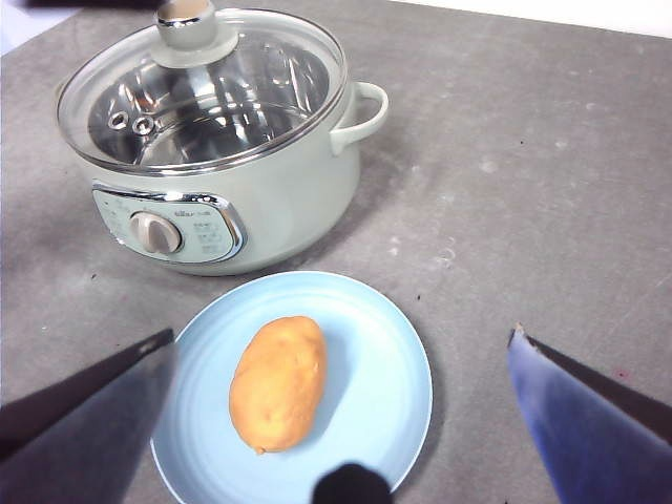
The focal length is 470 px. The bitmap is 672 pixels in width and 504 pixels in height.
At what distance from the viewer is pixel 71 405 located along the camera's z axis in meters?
0.09

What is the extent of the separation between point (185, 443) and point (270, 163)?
0.683 ft

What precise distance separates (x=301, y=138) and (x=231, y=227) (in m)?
0.09

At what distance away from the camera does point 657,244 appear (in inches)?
16.61

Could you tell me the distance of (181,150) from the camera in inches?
19.05

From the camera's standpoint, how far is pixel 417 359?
1.157 feet

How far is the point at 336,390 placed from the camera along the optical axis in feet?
1.17

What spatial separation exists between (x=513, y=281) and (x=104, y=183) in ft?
1.11

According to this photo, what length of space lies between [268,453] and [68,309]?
235 millimetres

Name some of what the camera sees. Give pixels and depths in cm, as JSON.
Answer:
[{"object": "potato", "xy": [278, 381], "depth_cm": 30.5}, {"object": "plate", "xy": [391, 358], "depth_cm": 36.6}]

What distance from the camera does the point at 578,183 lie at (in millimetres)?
477

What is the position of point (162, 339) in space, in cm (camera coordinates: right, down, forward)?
(-4.6, 2.3, 12.1)

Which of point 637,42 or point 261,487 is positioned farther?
point 637,42

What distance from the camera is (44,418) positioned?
0.267 feet

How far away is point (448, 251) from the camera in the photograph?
437 mm

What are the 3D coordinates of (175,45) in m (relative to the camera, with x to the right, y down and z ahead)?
(-0.135, -0.164, 0.381)

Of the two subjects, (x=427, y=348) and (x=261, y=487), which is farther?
(x=427, y=348)
